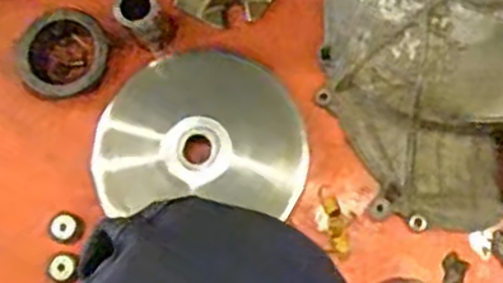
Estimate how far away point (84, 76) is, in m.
0.60
